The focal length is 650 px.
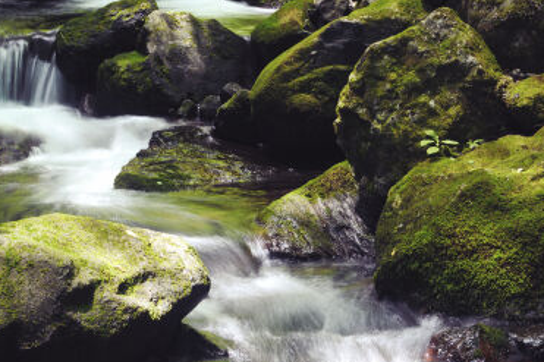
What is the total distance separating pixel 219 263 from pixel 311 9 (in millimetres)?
5741

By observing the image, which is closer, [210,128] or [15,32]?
[210,128]

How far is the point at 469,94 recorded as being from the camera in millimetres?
6078

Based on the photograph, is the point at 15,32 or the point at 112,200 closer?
the point at 112,200

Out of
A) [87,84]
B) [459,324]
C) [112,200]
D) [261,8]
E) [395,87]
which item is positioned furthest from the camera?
[261,8]

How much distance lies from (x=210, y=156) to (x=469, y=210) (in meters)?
4.71

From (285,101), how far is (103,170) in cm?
272

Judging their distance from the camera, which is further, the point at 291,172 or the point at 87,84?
the point at 87,84

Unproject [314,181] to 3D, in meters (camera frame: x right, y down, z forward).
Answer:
(0.46, 0.00, 7.08)

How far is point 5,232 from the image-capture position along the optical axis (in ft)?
13.5

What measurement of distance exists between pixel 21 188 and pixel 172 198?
2.03 metres

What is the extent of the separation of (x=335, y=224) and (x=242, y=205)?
4.56ft

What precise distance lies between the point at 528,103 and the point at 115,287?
3.91 m

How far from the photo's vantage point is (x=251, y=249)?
647 cm

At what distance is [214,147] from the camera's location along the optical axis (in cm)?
935

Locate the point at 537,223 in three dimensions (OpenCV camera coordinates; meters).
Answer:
(1.88, 0.30, 4.69)

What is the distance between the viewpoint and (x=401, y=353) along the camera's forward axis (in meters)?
4.80

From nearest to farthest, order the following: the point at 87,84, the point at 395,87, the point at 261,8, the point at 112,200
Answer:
1. the point at 395,87
2. the point at 112,200
3. the point at 87,84
4. the point at 261,8

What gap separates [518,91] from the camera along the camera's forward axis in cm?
591

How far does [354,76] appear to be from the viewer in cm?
666

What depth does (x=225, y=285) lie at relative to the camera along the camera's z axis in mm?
5843

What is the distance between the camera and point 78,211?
7237 mm

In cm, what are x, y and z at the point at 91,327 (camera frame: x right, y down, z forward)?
(-105, 85, 383)
